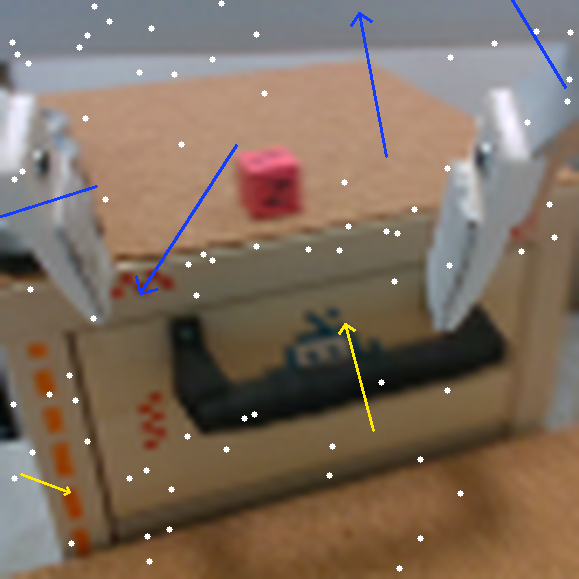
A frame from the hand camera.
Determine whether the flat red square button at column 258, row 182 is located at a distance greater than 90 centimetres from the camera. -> No
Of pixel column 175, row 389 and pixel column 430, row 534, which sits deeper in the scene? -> Pixel column 430, row 534
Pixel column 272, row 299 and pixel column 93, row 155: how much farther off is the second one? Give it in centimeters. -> 10.8 centimetres
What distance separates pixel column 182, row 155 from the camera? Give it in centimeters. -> 60.0 centimetres
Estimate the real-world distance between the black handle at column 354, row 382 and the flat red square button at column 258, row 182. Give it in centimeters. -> 14.5 centimetres
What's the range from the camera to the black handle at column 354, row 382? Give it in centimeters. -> 45.5 centimetres
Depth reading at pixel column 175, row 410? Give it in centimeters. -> 51.3 centimetres
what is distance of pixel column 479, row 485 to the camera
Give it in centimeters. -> 58.5 centimetres
